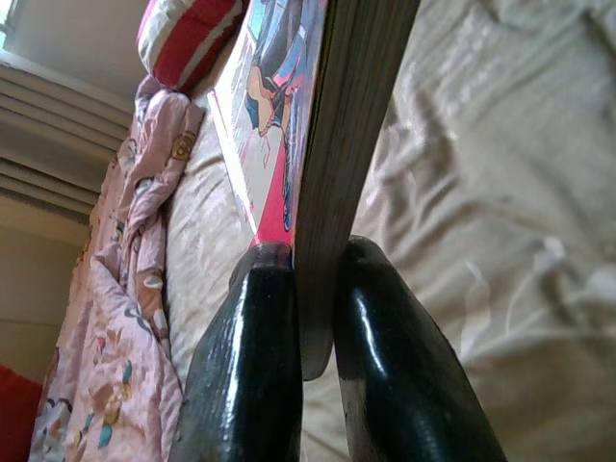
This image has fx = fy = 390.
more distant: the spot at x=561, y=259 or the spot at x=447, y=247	the spot at x=447, y=247
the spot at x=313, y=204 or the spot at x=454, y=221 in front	the spot at x=313, y=204
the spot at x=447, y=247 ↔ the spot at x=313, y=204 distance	27 cm
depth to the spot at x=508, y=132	31 cm
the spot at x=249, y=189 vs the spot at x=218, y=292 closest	the spot at x=249, y=189
